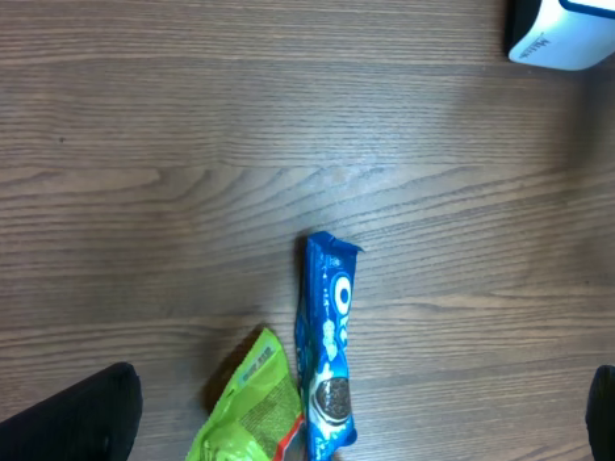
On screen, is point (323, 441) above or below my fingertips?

Below.

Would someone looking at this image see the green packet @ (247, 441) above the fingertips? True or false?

False.

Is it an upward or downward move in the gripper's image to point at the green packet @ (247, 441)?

down

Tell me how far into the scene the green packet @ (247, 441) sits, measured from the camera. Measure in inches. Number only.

11.8

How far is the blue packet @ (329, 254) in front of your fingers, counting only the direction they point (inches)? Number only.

8.7

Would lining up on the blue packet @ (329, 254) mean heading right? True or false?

False.

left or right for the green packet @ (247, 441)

left

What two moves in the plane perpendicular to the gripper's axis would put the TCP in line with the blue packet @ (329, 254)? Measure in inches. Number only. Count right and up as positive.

(-0.9, -3.3)

